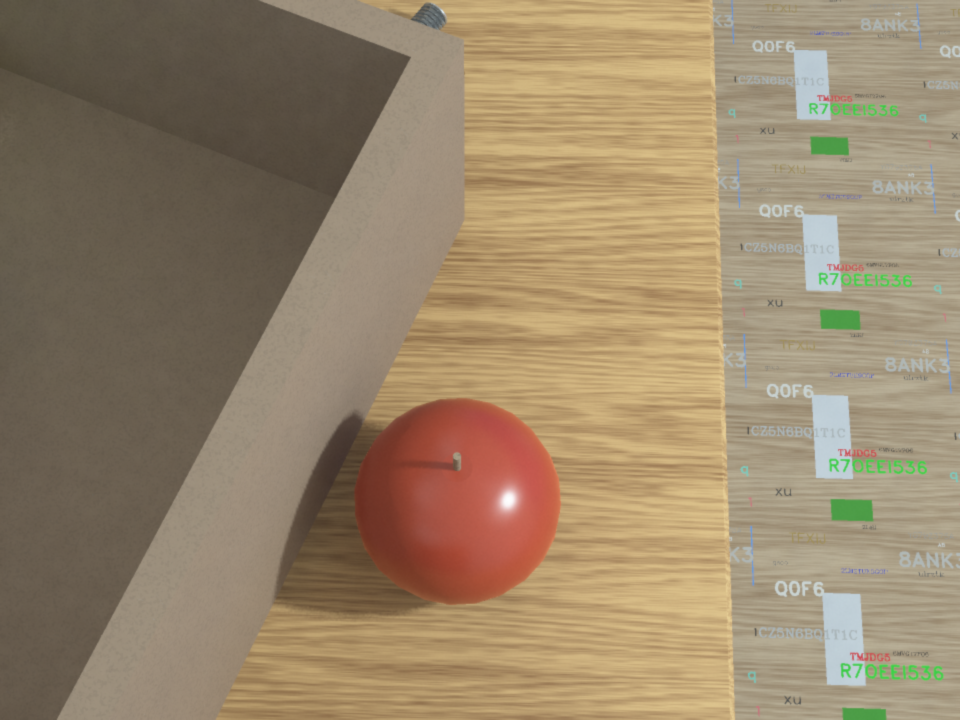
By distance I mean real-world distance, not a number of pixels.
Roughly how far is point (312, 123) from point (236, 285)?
71mm

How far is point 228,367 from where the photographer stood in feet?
2.136

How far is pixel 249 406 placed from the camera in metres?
0.518

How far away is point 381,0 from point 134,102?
4.39 inches

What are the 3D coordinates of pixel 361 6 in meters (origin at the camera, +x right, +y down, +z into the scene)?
(-0.038, -0.114, 0.576)

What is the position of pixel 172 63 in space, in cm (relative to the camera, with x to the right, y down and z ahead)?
(-11.1, -10.7, 64.0)

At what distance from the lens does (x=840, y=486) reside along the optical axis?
155.5 centimetres

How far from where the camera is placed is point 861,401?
158.8 cm

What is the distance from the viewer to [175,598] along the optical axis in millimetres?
498

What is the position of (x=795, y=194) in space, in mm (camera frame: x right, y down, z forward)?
(297, -156, 1674)

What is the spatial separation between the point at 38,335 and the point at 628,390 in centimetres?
21.8

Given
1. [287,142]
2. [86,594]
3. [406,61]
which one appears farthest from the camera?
[287,142]

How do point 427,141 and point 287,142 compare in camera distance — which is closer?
point 427,141

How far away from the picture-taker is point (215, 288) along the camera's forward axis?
664 millimetres

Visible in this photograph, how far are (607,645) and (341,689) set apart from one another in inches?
3.64

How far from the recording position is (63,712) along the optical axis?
1.579ft

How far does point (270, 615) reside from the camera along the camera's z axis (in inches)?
24.26

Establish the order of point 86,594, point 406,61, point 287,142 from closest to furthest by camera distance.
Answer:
point 406,61 → point 86,594 → point 287,142

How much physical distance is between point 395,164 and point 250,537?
12.4 centimetres

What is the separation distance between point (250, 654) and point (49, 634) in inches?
2.72

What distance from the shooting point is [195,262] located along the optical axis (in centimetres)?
66.9

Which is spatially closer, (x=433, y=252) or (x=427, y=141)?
(x=427, y=141)
